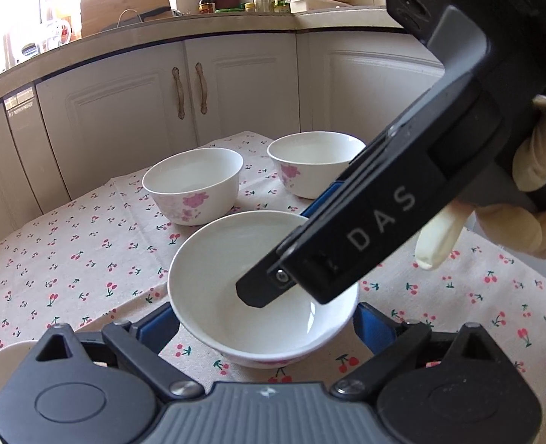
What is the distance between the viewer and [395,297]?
0.196 metres

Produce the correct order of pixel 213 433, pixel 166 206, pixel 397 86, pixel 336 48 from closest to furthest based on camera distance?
pixel 213 433 → pixel 166 206 → pixel 397 86 → pixel 336 48

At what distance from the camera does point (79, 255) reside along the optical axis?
266mm

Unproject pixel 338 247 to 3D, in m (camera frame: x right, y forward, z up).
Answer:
(0.016, 0.068, -0.006)

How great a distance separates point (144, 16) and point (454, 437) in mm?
1202

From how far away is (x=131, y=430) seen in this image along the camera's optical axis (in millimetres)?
39

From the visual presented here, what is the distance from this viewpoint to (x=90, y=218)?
32.8 cm

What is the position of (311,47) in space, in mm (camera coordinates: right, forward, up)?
(120, 743, 540)

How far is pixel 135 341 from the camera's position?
78mm

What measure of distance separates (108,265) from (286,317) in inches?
7.77

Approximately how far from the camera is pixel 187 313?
137 mm

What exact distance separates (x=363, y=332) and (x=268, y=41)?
2.759ft

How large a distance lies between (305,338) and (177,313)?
0.075 meters

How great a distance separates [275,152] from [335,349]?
23.3 cm

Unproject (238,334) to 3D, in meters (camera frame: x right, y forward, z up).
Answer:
(-0.021, 0.158, -0.067)

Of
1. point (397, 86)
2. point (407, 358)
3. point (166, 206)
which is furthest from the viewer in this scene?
point (397, 86)

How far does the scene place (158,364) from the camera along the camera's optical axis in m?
0.066

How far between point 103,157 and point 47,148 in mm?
152

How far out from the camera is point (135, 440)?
3.6 centimetres

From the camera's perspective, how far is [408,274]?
0.698ft

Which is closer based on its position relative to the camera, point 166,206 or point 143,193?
point 166,206

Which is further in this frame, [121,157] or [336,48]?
[336,48]

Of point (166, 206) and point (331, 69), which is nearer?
point (166, 206)
